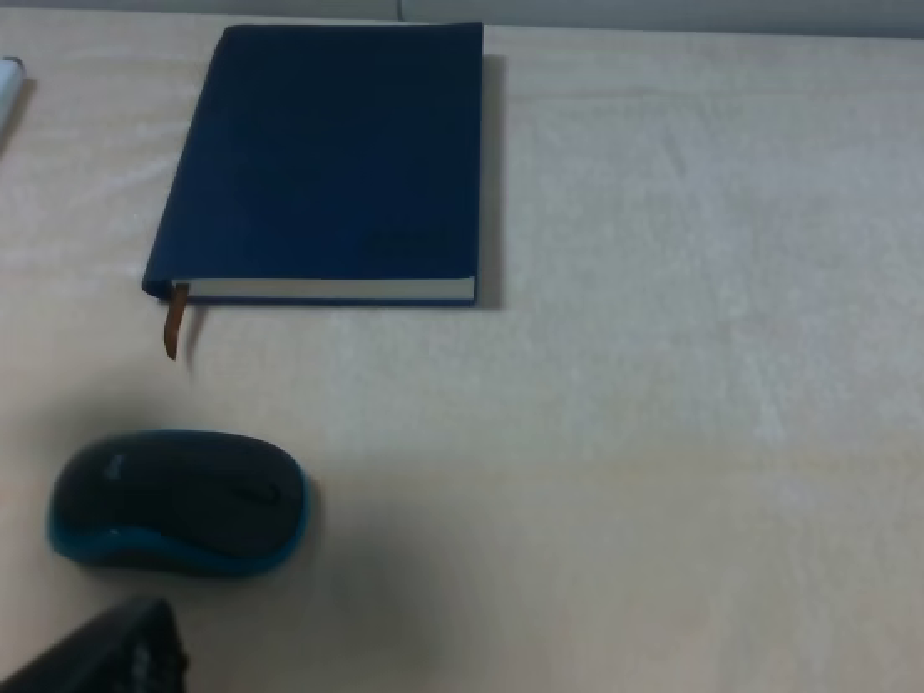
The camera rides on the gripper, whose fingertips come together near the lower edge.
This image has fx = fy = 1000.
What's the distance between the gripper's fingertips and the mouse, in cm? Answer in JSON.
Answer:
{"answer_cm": 28.6}
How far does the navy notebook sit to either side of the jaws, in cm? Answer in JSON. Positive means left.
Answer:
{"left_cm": 10.8}
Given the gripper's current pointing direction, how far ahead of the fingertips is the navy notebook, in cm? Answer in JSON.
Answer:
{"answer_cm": 42.2}
